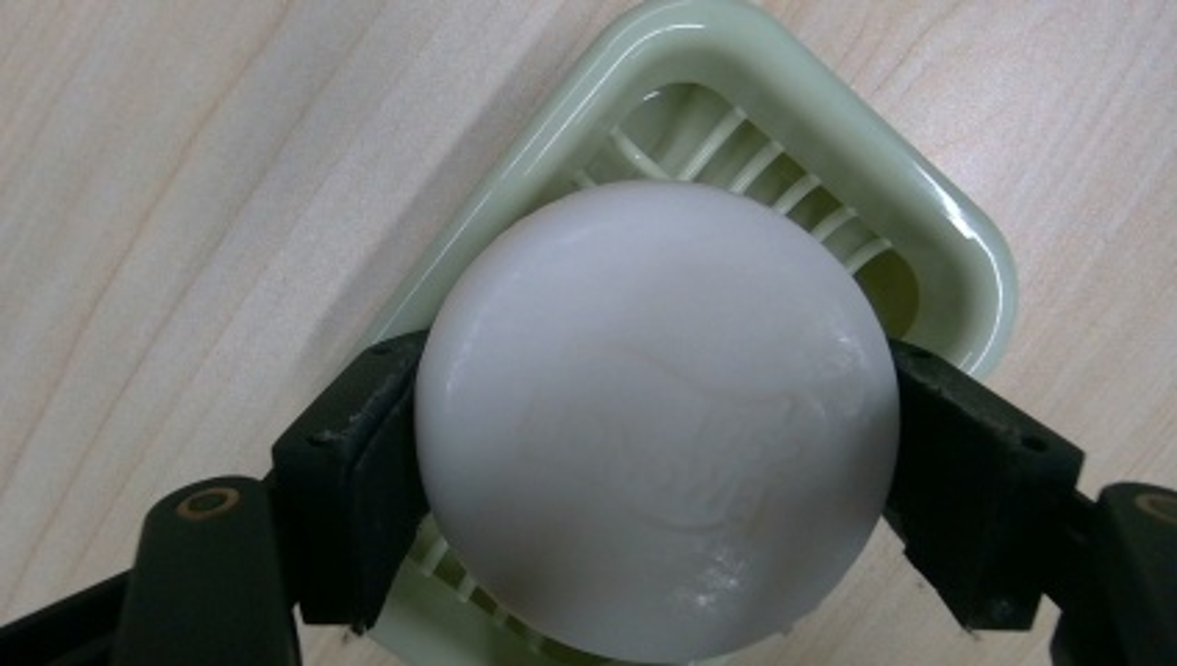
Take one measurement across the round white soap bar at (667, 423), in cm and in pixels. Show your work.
Real span ≈ 6.2 cm
Edge pixels: (417, 423), (895, 423)
Apparent span = 895 − 417 = 478 px
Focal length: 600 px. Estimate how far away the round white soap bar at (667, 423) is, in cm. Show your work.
Depth = focal length × real span / apparent span = 600 × 6.2 / 478 = 7.8 cm
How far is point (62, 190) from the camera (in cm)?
12.3
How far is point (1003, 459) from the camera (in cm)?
6.6
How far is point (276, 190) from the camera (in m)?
0.124
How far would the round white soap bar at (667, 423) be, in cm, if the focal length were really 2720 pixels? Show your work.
Depth = focal length × real span / apparent span = 2720 × 6.2 / 478 = 35.3 cm
